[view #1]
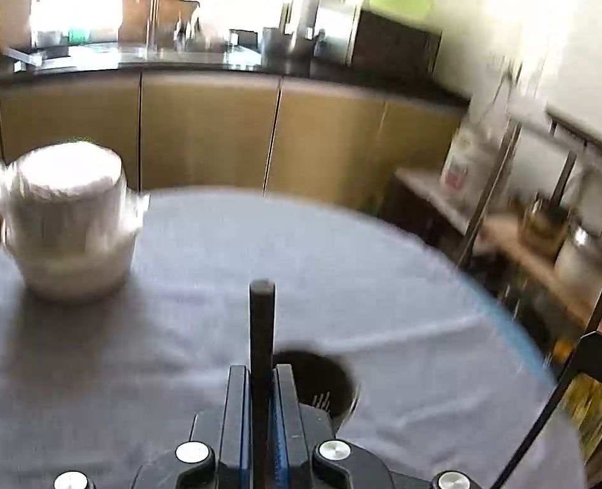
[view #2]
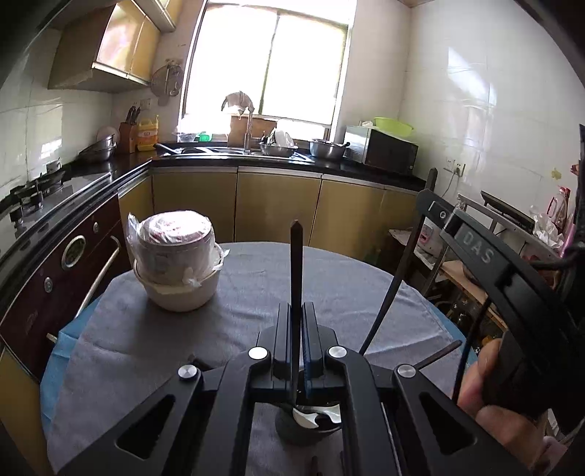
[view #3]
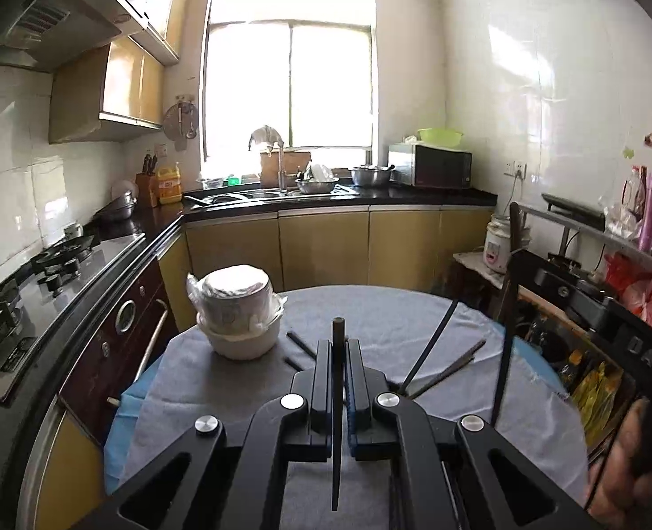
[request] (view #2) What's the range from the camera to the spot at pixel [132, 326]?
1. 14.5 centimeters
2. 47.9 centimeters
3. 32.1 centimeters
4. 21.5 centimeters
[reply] 3
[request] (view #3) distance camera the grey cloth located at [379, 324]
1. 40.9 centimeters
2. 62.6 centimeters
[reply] 2
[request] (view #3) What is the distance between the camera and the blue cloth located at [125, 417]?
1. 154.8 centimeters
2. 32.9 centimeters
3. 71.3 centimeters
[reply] 2
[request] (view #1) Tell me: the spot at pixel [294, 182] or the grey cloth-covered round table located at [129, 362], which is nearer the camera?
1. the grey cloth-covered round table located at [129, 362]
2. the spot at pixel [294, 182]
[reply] 1
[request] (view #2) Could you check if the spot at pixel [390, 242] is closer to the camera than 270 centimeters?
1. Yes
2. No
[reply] 1
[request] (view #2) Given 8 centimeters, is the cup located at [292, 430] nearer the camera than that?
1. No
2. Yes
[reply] 1
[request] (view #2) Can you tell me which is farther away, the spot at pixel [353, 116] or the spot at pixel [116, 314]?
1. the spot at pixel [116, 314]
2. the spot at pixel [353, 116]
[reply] 2
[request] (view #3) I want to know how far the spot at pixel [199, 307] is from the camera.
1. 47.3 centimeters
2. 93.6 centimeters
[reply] 1
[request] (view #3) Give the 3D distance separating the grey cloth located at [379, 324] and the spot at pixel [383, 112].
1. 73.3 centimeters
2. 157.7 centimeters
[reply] 2
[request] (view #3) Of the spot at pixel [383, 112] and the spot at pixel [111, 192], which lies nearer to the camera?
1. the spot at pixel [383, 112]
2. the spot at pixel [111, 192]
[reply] 2
